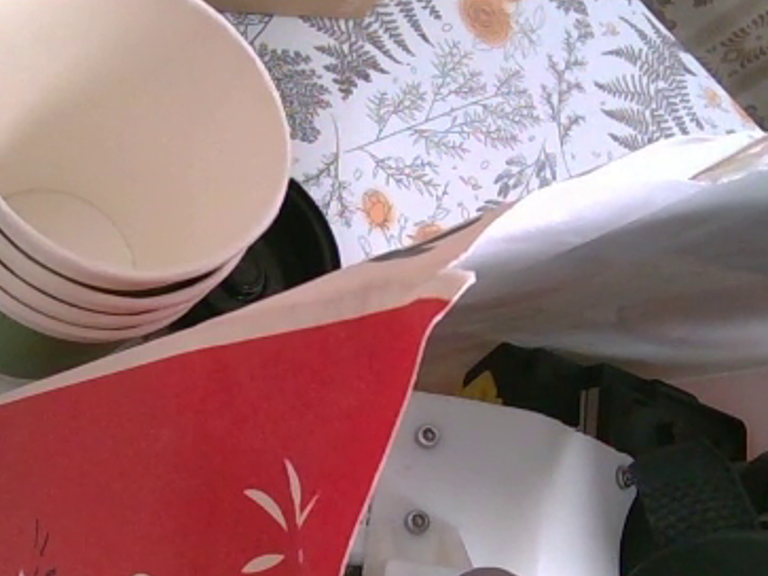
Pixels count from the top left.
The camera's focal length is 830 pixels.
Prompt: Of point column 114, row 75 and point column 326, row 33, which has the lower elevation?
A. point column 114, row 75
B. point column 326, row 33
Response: B

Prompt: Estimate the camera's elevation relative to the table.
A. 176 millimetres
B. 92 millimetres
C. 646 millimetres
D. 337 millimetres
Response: D

